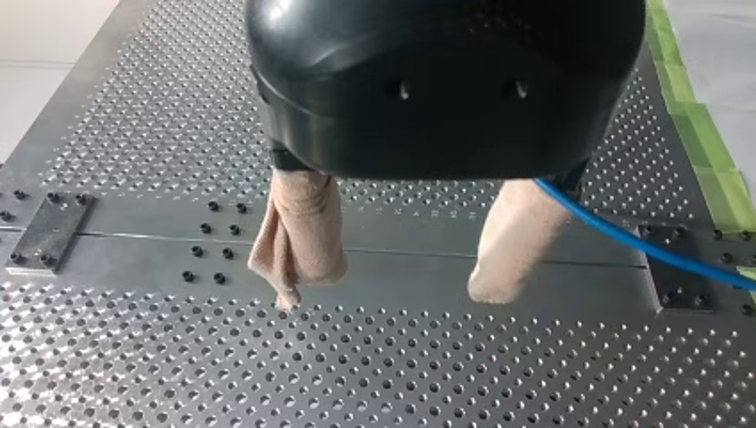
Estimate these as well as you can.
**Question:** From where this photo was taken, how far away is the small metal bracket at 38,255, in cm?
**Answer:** It's roughly 53.2 cm from the lens.

